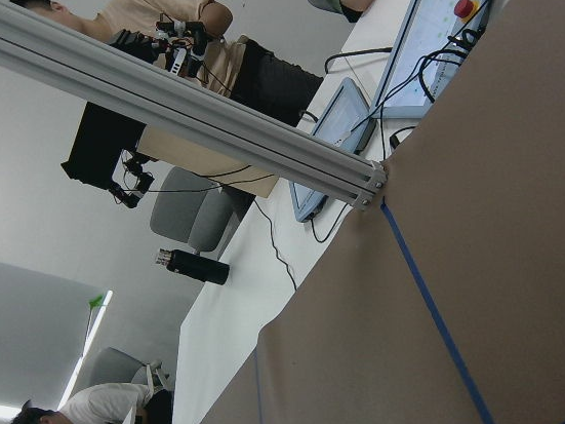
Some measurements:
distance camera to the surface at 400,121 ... 86 cm
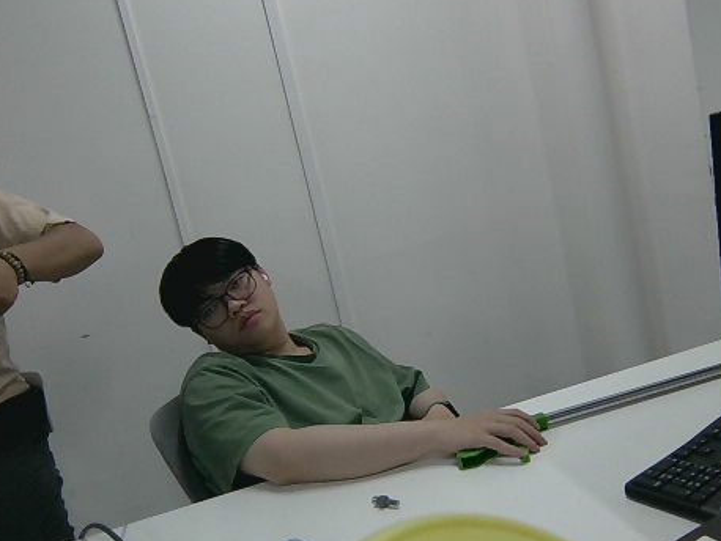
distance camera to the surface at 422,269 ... 245 cm
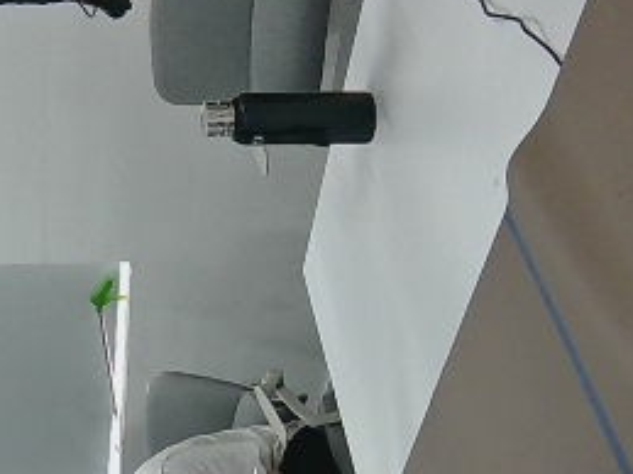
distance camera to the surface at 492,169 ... 116 cm
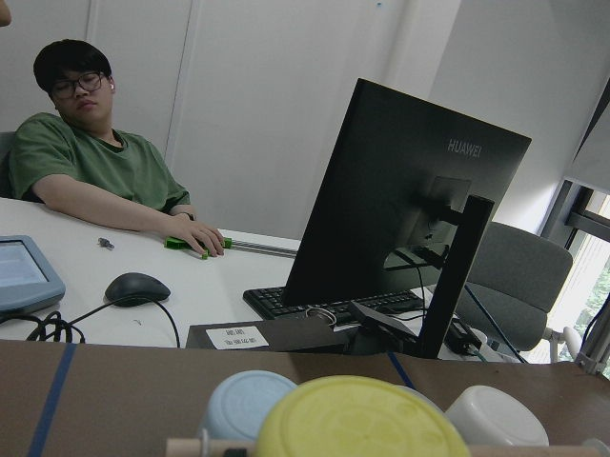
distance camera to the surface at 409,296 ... 106 cm
